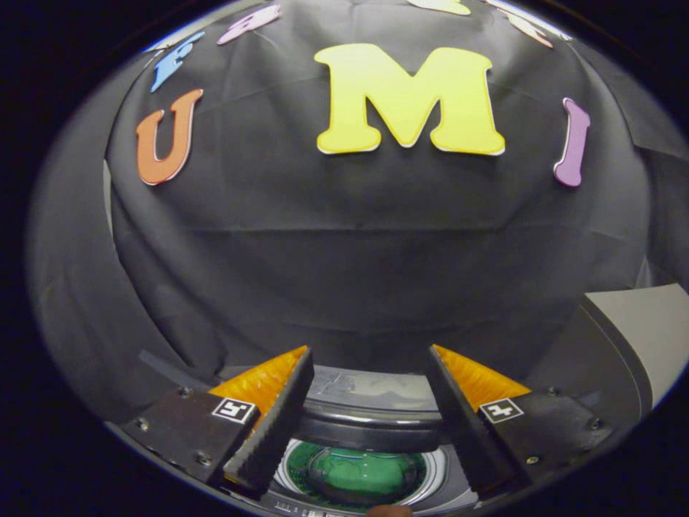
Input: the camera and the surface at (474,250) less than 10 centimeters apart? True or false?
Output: False.
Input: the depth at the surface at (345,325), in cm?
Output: 37.2 centimeters.
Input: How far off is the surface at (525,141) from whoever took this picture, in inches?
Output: 8.6 inches.
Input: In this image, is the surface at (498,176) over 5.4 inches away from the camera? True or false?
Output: True.
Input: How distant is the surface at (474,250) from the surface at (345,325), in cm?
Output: 24.5 centimeters.
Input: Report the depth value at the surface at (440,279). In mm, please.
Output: 322 millimeters.
